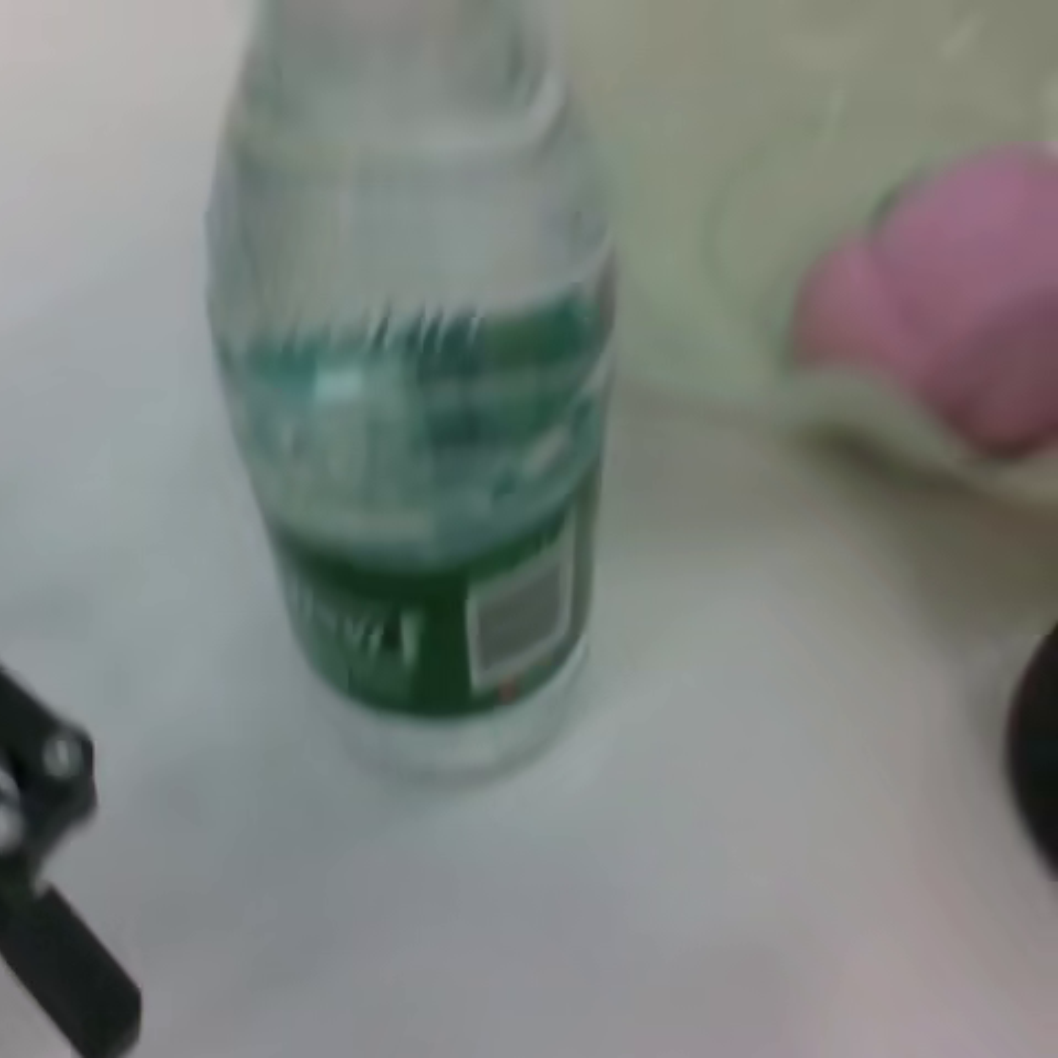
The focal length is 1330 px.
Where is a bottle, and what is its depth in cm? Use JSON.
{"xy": [413, 247], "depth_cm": 17.1}
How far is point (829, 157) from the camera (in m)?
0.34
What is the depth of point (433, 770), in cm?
26.8
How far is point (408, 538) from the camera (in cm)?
20.0
